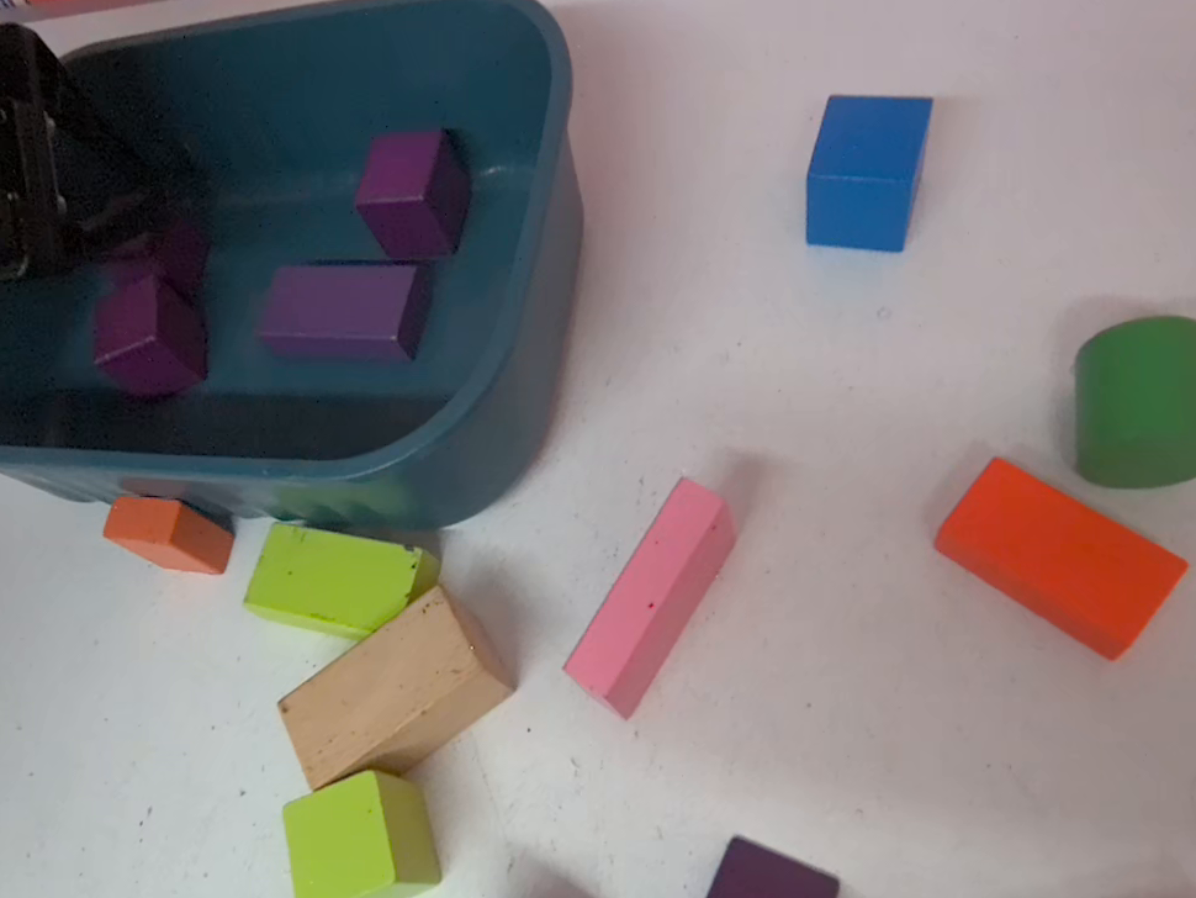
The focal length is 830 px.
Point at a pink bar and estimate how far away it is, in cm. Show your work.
Position in the image: (647, 607)
Edges: (594, 696), (717, 496)
Apparent span = √((717 − 594)² + (696 − 496)²) = 235 px
Real span ≈ 6.1 cm
Distance = focal length × real span ÷ apparent span = 830 × 6.1 ÷ 235 = 21.5 cm
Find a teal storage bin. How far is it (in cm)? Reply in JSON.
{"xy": [427, 453], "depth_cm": 21.9}
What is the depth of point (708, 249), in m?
0.289
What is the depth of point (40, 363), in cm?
35.1
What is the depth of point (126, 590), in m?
0.319
